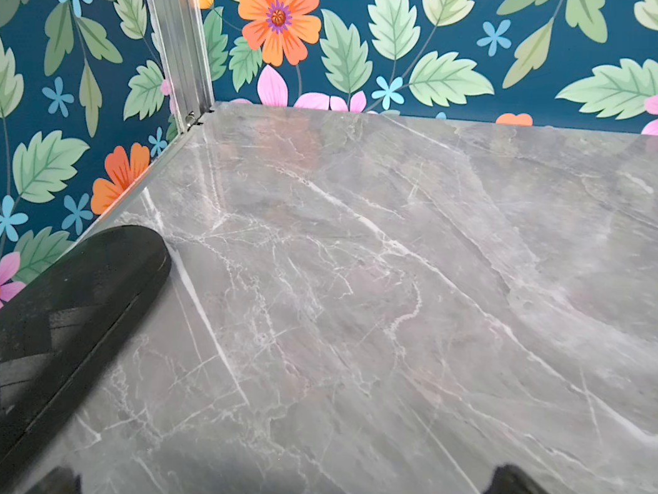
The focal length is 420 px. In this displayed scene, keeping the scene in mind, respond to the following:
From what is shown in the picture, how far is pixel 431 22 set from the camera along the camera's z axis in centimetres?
38.9

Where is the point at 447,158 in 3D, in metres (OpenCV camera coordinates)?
(0.099, -0.071, 0.369)

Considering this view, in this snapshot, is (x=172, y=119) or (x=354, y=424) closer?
(x=354, y=424)

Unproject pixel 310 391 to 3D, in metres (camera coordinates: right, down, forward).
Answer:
(-0.010, 0.066, 0.205)

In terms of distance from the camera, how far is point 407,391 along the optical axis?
207mm

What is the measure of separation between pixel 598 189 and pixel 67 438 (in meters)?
0.376

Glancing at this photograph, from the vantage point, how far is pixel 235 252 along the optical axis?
0.276 metres

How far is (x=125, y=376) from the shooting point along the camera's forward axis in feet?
0.681

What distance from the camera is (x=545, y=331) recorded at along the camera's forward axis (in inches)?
9.22

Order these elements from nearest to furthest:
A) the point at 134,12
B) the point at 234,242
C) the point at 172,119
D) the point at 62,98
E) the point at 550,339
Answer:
the point at 550,339 < the point at 234,242 < the point at 62,98 < the point at 134,12 < the point at 172,119

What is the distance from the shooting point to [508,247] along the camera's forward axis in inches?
11.17

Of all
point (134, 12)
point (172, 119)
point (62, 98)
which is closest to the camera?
point (62, 98)

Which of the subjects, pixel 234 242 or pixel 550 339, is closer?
pixel 550 339

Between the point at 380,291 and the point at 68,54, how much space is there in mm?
293

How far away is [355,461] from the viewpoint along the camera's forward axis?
7.15 inches

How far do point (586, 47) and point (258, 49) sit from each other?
0.996 ft

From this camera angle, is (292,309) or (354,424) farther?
(292,309)

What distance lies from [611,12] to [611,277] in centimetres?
21.8

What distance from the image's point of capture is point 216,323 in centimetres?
23.3

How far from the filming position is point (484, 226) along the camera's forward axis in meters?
0.301

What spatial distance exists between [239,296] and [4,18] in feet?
0.770

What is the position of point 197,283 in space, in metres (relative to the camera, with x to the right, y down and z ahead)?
(-0.083, 0.022, 0.256)

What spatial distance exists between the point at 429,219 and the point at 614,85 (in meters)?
0.220
